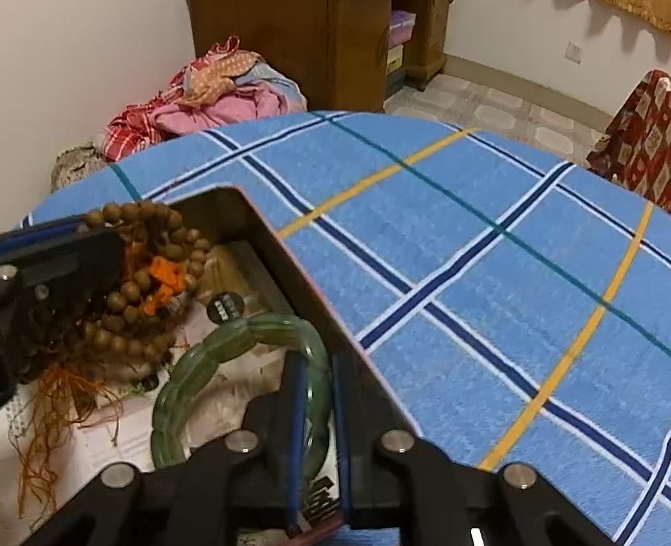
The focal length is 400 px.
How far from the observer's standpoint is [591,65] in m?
1.462

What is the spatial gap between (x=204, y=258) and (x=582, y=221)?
235 mm

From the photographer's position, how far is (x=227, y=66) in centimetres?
96.1

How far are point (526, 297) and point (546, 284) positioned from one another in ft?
0.059

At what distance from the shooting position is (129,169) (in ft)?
0.823

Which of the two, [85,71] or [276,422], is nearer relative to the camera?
[276,422]

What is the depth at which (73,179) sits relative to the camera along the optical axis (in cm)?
87.9

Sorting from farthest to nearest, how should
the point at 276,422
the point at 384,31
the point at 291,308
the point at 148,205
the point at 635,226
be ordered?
the point at 384,31, the point at 635,226, the point at 291,308, the point at 148,205, the point at 276,422

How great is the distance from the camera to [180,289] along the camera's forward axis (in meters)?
0.146

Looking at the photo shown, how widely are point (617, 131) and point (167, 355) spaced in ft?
4.457

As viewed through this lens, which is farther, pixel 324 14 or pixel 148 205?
pixel 324 14

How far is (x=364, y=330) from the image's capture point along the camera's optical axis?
0.184 metres

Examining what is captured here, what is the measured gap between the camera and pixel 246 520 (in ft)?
0.218

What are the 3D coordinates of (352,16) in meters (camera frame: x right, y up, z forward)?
(0.054, 0.687, 0.918)

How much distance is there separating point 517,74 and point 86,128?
1938 millimetres

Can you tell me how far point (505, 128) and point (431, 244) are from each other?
1620 millimetres

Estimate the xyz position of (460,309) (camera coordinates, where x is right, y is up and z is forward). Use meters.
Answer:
(0.062, -0.018, 0.191)

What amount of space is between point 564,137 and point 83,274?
6.407ft

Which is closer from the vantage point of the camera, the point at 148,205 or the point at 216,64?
the point at 148,205

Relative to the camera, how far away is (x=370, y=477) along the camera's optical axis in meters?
0.074

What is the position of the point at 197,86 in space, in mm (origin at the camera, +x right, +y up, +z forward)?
(-355, 486, 918)

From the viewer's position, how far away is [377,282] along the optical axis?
201 millimetres

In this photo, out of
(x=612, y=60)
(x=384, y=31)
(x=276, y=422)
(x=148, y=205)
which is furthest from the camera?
(x=612, y=60)
